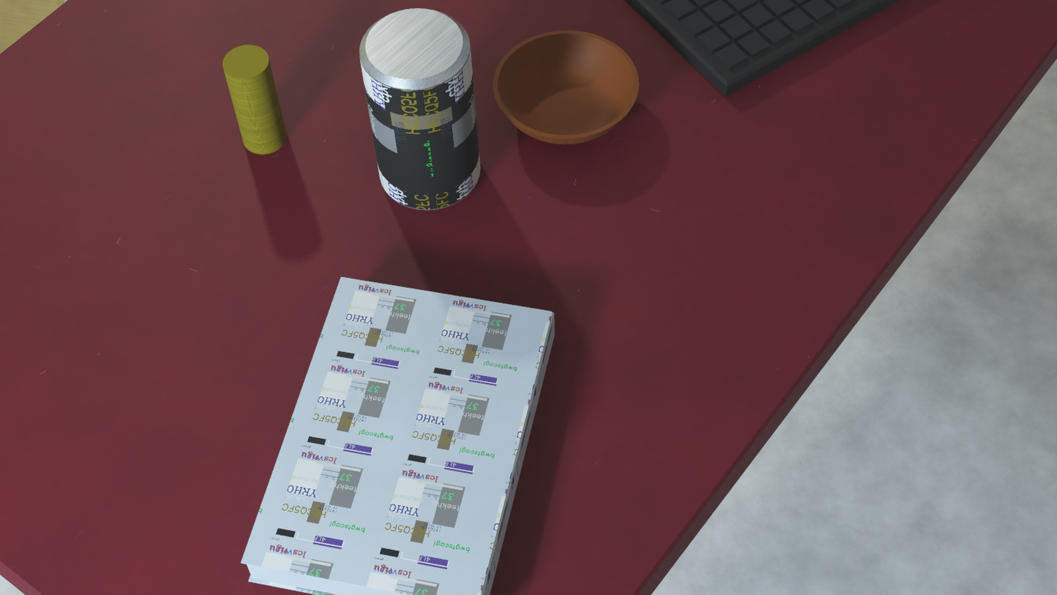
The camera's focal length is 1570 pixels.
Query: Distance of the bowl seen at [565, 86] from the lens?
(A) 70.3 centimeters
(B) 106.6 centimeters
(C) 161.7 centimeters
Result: (B)
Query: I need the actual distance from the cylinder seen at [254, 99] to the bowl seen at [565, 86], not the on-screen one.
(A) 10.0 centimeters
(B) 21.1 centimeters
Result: (B)
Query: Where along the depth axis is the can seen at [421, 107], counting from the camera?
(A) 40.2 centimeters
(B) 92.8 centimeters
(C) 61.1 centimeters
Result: (B)
